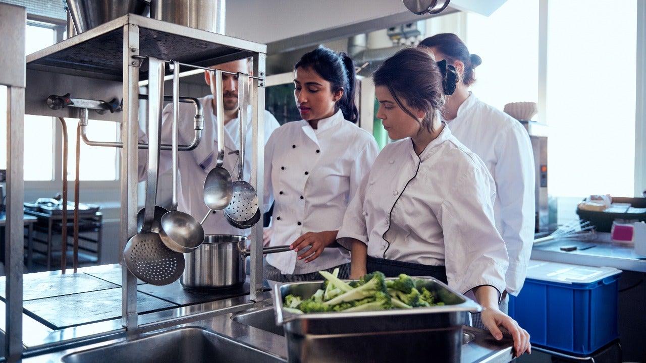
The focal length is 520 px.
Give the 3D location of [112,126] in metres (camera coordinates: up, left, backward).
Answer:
(0.62, 2.38, -5.83)

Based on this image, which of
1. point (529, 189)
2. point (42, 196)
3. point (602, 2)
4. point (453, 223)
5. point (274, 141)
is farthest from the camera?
point (42, 196)

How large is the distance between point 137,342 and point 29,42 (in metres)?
5.29

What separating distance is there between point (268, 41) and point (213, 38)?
2.06 metres

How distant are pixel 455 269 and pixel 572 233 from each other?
2148 millimetres

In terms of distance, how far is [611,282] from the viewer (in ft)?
7.76

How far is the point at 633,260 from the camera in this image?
7.77ft

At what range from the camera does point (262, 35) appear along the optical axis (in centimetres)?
334

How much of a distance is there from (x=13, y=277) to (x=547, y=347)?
216cm

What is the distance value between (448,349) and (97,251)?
16.0ft

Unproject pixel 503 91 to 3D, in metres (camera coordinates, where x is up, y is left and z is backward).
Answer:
(0.72, -1.43, -4.08)

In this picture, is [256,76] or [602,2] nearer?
[256,76]

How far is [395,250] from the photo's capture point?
1.43 metres

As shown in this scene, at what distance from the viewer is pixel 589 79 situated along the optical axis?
359cm

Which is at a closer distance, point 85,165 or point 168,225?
point 168,225

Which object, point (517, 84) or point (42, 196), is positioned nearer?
point (517, 84)

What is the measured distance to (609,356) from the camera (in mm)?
2459

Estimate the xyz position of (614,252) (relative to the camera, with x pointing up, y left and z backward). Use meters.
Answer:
(-0.36, -1.46, -2.59)

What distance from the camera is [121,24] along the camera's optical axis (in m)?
1.14

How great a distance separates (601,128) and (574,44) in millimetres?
647

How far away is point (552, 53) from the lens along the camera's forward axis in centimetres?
381

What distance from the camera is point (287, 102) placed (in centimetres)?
382

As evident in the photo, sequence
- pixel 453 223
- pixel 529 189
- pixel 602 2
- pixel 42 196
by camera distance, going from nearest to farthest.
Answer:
pixel 453 223 → pixel 529 189 → pixel 602 2 → pixel 42 196
